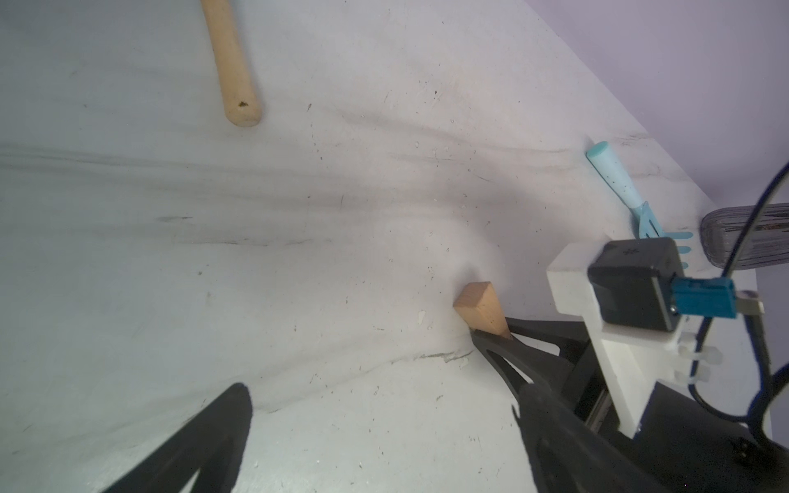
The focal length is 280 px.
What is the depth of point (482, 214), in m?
0.28
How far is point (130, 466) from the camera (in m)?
0.14
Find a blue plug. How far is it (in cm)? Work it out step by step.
Position in the image: (704, 300)
Edge pixels: (704, 279), (704, 316)
Size in the image = 316 - 279 = 37 px
Physical size ~ 1.5 cm
Depth = focal length * physical size / size in the image = 280 * 1.5 / 37 = 11.4 cm
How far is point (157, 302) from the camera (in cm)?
15.7
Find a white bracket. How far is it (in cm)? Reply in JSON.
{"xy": [598, 346], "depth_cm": 14.5}
